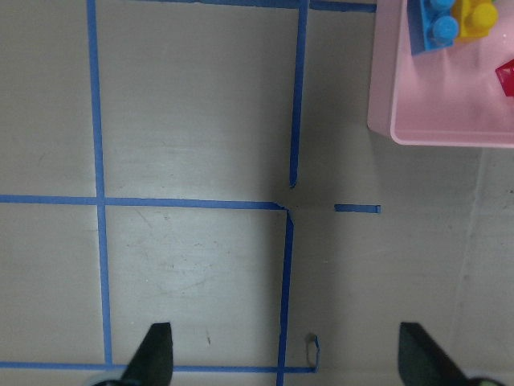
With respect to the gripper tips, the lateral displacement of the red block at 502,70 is 276 mm right.
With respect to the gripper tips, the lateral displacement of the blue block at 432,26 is 168 mm right.
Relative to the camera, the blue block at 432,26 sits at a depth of 391 mm.
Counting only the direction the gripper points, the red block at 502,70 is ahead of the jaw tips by 306 mm.
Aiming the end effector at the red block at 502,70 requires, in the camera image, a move up.
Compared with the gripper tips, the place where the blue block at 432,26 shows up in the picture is higher.
